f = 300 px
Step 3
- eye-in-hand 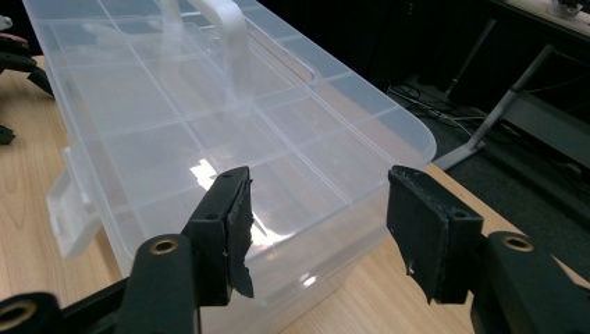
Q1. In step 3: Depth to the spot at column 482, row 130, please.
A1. around 150 centimeters

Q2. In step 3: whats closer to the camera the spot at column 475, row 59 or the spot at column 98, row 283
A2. the spot at column 98, row 283

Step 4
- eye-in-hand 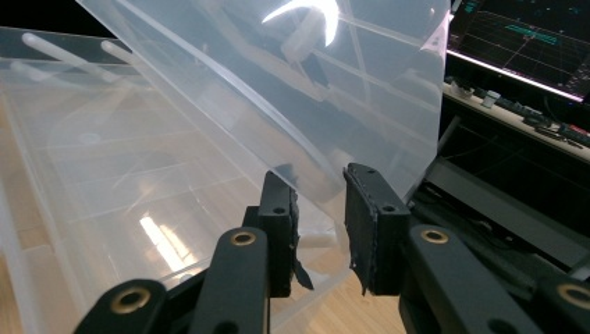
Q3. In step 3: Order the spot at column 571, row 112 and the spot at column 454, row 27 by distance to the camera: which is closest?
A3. the spot at column 571, row 112

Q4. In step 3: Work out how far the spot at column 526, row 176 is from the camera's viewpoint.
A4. around 155 centimeters

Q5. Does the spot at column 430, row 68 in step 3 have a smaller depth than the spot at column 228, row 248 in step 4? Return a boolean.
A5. false

